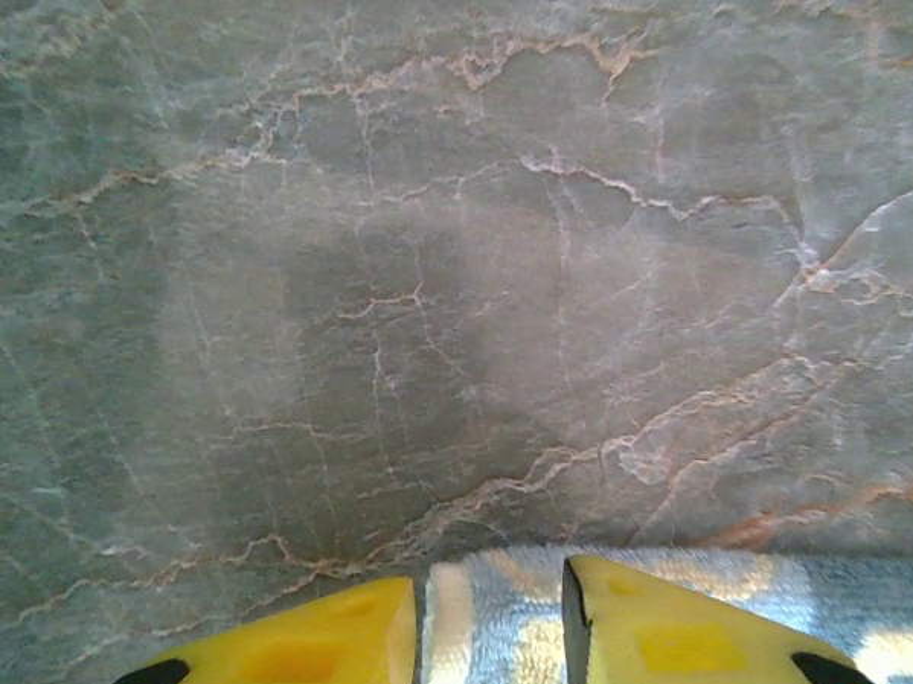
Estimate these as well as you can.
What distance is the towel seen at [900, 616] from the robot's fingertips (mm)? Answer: 82 mm
